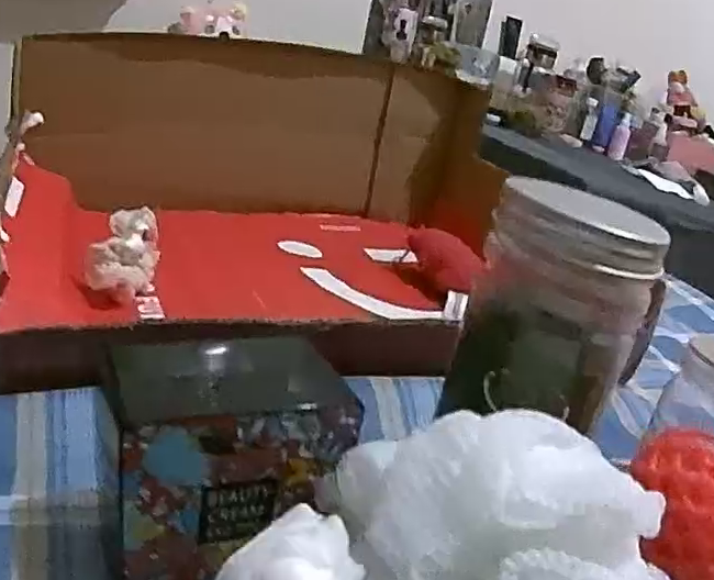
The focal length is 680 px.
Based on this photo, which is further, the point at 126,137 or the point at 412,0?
the point at 412,0

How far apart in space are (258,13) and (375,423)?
1247mm

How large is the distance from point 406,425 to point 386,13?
1.33m

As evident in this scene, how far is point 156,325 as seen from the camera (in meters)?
0.26

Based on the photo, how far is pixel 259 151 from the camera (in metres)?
0.52

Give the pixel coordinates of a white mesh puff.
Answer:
(506, 539)

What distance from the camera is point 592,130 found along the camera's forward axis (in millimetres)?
1547

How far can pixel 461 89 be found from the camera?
55.2 cm

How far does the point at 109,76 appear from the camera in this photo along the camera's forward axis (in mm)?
447

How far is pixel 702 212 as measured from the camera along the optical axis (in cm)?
116.5

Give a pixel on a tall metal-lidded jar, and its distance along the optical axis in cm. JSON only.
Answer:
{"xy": [567, 298], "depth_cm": 19.5}

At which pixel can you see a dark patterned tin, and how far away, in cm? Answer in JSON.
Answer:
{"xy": [226, 463], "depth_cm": 17.0}

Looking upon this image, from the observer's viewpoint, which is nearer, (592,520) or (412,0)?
(592,520)

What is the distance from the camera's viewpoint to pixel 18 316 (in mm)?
266

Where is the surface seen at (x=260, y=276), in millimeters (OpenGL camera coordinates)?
(-59, 9, -414)

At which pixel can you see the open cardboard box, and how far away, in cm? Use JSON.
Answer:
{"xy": [193, 122], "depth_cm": 48.8}

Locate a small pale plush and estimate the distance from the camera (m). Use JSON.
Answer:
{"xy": [122, 254], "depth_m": 0.338}

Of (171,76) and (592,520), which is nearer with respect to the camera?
(592,520)

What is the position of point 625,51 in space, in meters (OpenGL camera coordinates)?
(0.730, 0.695, -1.687)

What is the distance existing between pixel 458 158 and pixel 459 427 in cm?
43.9

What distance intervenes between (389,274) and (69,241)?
0.22 m

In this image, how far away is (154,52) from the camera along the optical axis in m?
0.45
